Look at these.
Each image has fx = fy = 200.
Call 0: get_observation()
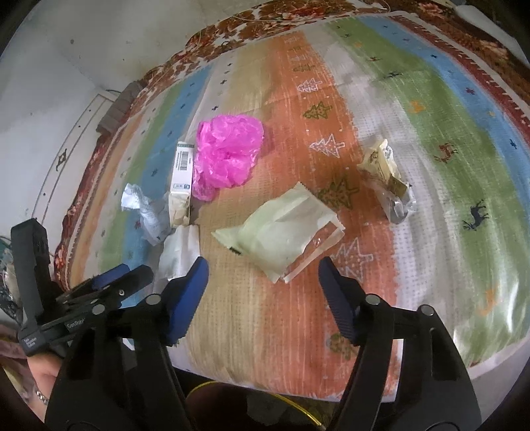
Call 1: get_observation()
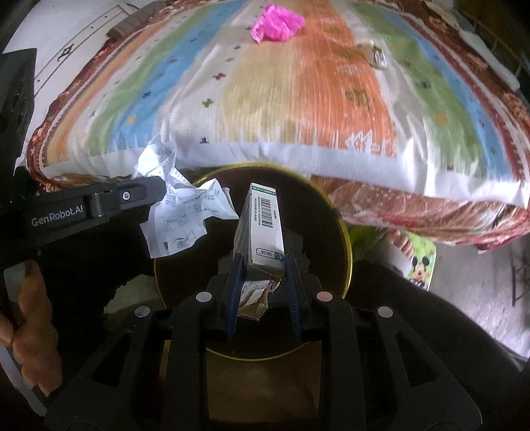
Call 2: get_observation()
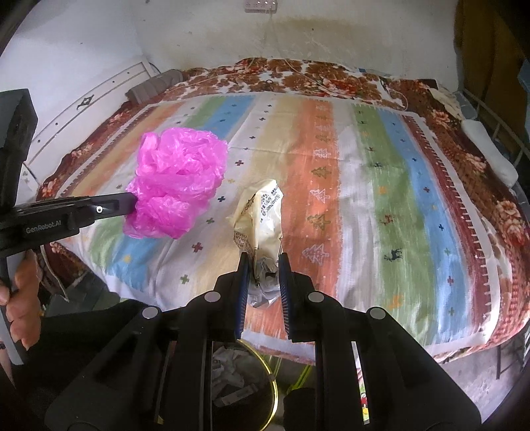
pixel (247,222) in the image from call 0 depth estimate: 0.15 m.
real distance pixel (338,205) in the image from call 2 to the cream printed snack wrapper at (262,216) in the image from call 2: 0.30 m.
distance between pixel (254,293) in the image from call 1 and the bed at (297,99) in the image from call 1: 0.21 m.
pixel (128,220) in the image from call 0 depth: 0.36 m.
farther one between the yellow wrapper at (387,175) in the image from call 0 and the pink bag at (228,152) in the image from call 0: The pink bag.
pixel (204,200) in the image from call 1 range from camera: 0.17 m.
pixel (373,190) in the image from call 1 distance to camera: 0.24 m.
